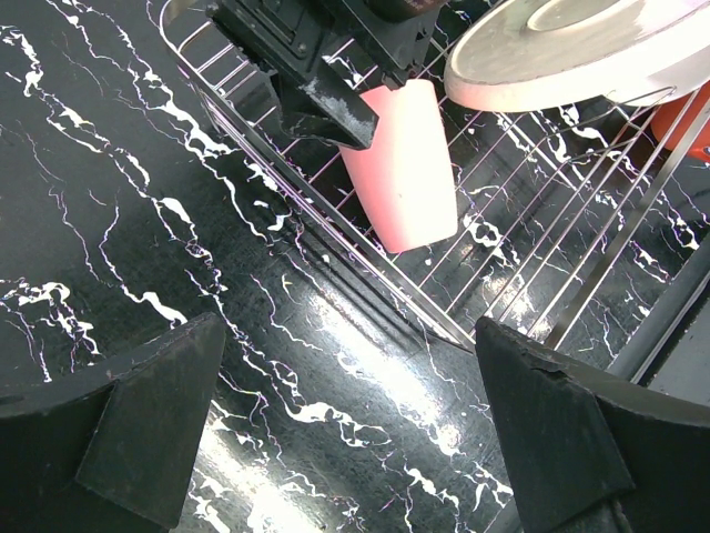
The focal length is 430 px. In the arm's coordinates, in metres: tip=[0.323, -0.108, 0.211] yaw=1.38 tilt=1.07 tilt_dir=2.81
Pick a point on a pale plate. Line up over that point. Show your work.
Pale plate: at (588, 50)
Going straight down, the gripper lands at: (291, 341)
Error right in the image ≈ 0.135 m
Error up in the image ≈ 0.152 m
Image right, in the arm's axes = (cos(yaw), sin(yaw)) = (cos(1.38), sin(1.38)) = (0.190, 0.982)
Image up, in the arm's axes = (-sin(yaw), cos(yaw)) = (-0.982, 0.190)
Move = error right · image right + error up · image up = 0.135 · (0.190, 0.982) + 0.152 · (-0.982, 0.190) = (-0.124, 0.161) m
New position = tip + move = (0.323, -0.108) + (-0.124, 0.161) = (0.199, 0.053) m
Length of the move = √((-0.124)² + 0.161²) = 0.203 m
Lined up already (within 0.02 m)? 0.203 ≥ 0.02, so no
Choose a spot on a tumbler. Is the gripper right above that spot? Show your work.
Tumbler: at (405, 167)
Going straight down, the gripper lands at: (291, 341)
Error right in the image ≈ 0.058 m
Error up in the image ≈ 0.108 m
Image right, in the arm's axes = (cos(yaw), sin(yaw)) = (cos(1.38), sin(1.38)) = (0.190, 0.982)
Image up, in the arm's axes = (-sin(yaw), cos(yaw)) = (-0.982, 0.190)
Move = error right · image right + error up · image up = 0.058 · (0.190, 0.982) + 0.108 · (-0.982, 0.190) = (-0.095, 0.077) m
New position = tip + move = (0.323, -0.108) + (-0.095, 0.077) = (0.228, -0.031) m
Length of the move = √((-0.095)² + 0.077²) = 0.122 m
Lined up (within 0.02 m)? 0.122 ≥ 0.02, so no
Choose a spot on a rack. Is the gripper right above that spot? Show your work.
Rack: at (533, 245)
Going straight down, the gripper lands at: (291, 341)
Error right in the image ≈ 0.223 m
Error up in the image ≈ 0.093 m
Image right, in the arm's axes = (cos(yaw), sin(yaw)) = (cos(1.38), sin(1.38)) = (0.190, 0.982)
Image up, in the arm's axes = (-sin(yaw), cos(yaw)) = (-0.982, 0.190)
Move = error right · image right + error up · image up = 0.223 · (0.190, 0.982) + 0.093 · (-0.982, 0.190) = (-0.049, 0.237) m
New position = tip + move = (0.323, -0.108) + (-0.049, 0.237) = (0.274, 0.129) m
Length of the move = √((-0.049)² + 0.237²) = 0.242 m
Lined up (within 0.02 m)? 0.242 ≥ 0.02, so no
